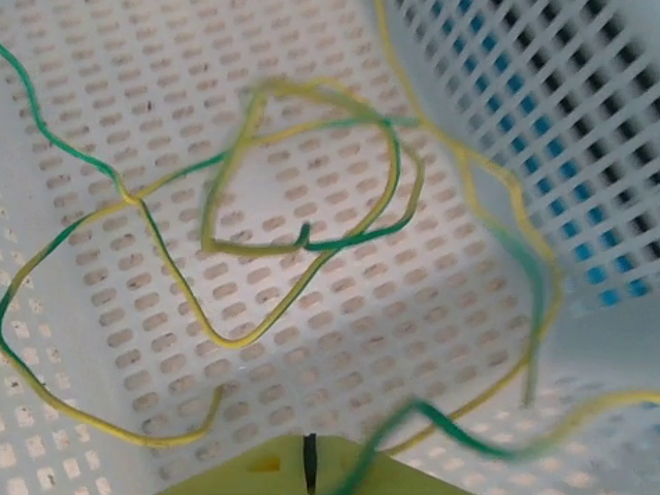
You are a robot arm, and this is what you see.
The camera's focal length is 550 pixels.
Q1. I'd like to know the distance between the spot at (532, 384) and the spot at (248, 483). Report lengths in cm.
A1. 18.4

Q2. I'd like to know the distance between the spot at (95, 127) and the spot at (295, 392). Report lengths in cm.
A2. 14.7

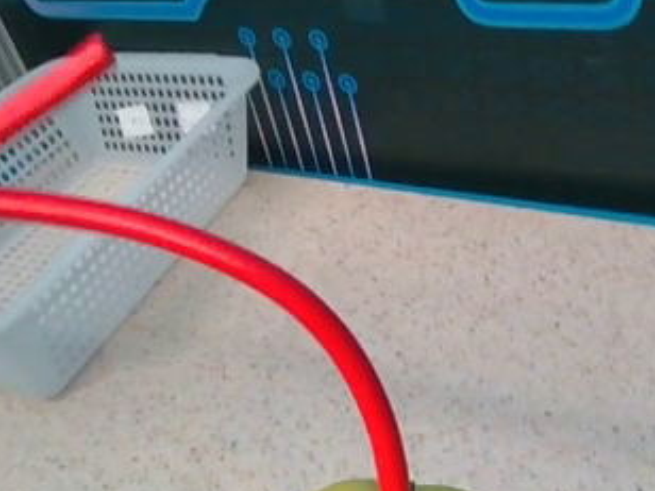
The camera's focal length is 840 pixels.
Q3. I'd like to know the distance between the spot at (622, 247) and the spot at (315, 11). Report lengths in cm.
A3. 29.8

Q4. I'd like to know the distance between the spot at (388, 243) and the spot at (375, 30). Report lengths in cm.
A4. 16.4

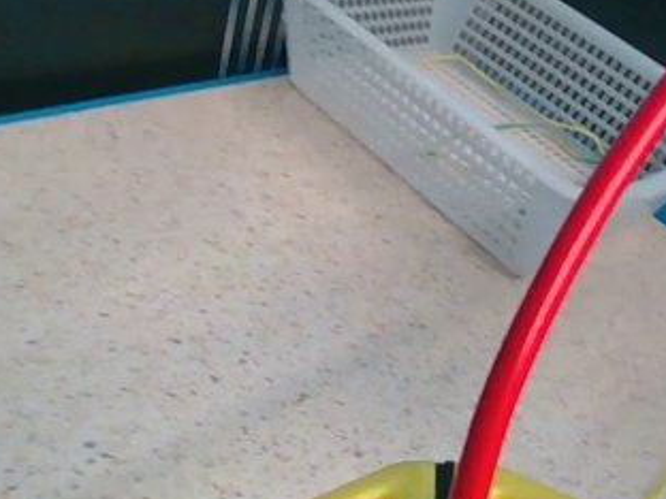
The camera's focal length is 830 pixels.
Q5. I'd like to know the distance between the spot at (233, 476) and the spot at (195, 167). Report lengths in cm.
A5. 24.8

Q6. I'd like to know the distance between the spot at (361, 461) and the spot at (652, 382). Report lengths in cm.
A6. 21.8

